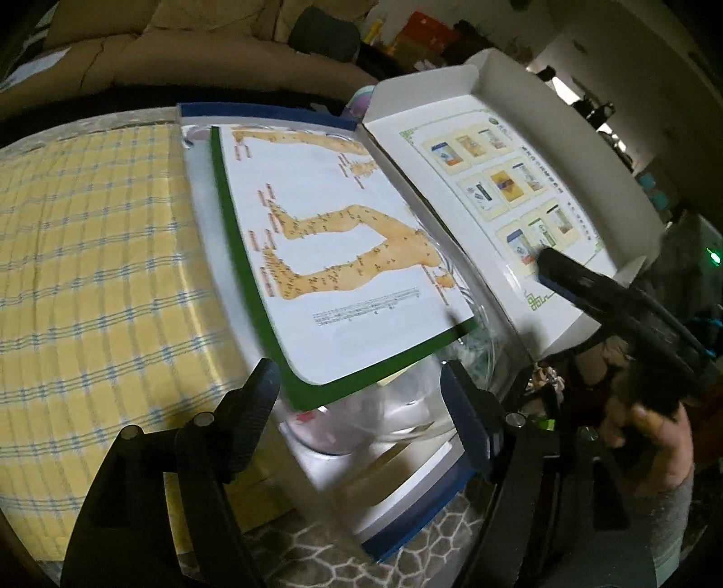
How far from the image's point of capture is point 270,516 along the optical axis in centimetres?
16.5

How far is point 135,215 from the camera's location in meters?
0.227

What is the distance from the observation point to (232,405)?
8.2 centimetres

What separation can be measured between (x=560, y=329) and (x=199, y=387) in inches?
15.31

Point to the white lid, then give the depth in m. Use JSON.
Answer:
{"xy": [520, 189], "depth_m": 0.324}

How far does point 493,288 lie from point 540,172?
223 mm

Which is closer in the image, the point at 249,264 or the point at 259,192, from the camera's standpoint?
the point at 249,264

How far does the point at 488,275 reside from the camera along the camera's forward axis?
0.297 metres

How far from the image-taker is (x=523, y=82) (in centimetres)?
30.1

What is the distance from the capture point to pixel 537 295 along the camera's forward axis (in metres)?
0.288

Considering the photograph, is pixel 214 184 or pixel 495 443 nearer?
pixel 495 443

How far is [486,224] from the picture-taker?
31.2 cm

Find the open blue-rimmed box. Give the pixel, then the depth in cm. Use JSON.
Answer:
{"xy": [406, 523], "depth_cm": 12.3}

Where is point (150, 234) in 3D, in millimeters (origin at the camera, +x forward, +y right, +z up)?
(230, -217, 62)

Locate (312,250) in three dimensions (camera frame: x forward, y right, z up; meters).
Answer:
(0.197, -0.032, 0.031)

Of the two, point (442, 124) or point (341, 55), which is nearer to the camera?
point (442, 124)

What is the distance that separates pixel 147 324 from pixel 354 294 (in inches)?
7.22

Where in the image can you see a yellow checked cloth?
(90, 270)

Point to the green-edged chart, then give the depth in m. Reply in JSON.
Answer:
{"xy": [334, 243], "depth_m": 0.210}

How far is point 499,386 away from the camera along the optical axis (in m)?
0.256

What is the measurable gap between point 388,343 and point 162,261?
0.227 meters
